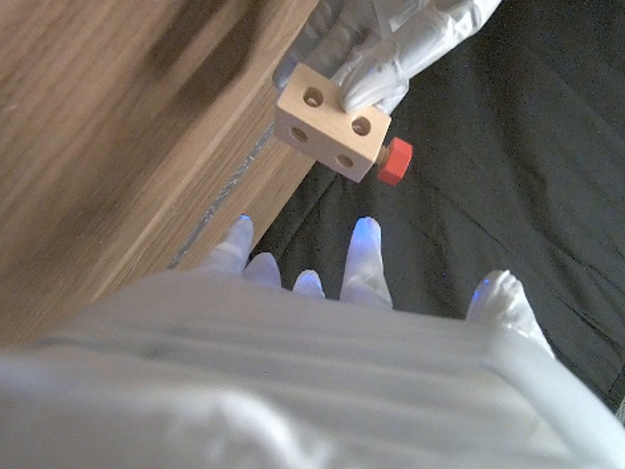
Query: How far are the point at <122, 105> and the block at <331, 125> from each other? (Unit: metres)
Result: 0.137 m
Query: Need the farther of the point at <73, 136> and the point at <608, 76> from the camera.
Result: the point at <608, 76>
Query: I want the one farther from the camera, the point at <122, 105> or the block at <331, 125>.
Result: the point at <122, 105>
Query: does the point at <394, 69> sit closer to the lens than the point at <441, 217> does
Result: yes
